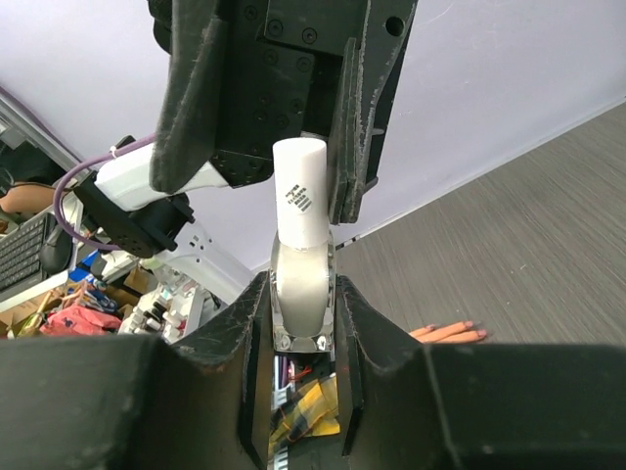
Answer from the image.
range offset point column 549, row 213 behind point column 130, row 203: 17.6 cm
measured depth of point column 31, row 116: 69.8 cm
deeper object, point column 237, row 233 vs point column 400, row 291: point column 237, row 233
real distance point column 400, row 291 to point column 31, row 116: 74.6 cm
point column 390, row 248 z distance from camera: 76.6 cm
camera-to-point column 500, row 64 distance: 70.4 cm
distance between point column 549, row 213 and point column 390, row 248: 28.0 cm
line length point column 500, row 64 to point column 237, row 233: 64.6 cm
